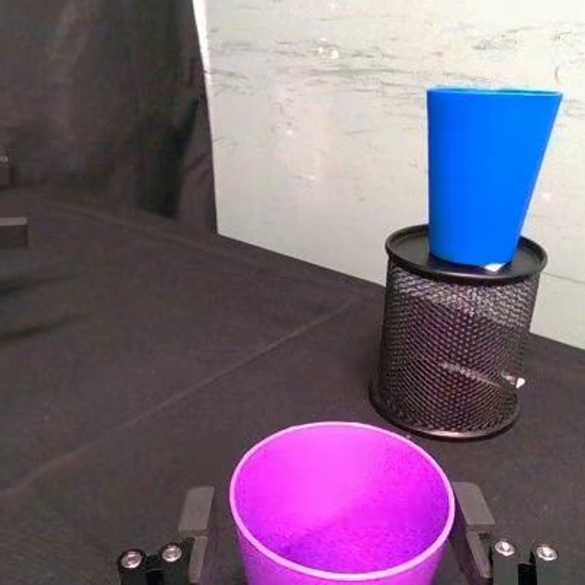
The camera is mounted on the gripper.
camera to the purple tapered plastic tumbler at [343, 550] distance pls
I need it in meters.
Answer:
0.21 meters.
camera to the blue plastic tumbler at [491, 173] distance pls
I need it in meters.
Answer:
0.26 meters.
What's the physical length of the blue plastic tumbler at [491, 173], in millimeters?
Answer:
86 millimeters.
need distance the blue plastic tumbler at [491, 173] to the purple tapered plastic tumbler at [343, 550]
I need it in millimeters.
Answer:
178 millimeters.
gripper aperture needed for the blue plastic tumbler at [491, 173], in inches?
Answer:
2 inches.
